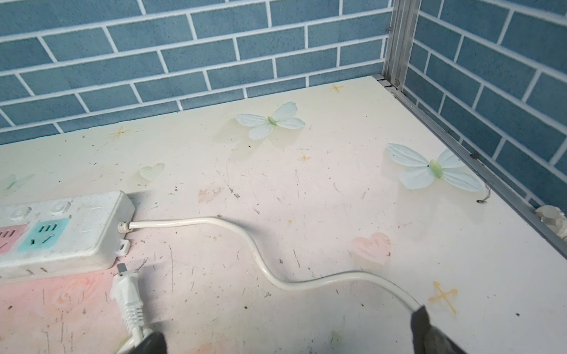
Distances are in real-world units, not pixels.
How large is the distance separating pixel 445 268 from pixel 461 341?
5.7 cm

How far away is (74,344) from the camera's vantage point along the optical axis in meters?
0.21

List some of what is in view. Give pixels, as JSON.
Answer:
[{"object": "white cord", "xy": [173, 223]}]

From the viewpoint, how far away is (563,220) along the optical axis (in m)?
0.27

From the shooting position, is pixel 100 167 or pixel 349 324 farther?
pixel 100 167

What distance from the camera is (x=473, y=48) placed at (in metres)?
0.37

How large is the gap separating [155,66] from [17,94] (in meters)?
0.23

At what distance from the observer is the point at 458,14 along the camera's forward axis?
0.39 m

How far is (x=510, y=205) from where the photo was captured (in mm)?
267

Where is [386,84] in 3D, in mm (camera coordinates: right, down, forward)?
(205, -169, 522)

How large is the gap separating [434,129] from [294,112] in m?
0.21

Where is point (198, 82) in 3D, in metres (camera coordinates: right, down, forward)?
(-0.154, -0.159, 0.484)

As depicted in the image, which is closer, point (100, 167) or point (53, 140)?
point (100, 167)

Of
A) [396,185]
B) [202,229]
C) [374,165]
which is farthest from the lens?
[374,165]

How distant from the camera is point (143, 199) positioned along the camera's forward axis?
0.32 m

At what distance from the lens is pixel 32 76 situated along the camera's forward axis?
429 mm

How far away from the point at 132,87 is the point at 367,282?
477 millimetres

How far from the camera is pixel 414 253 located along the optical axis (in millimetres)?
239
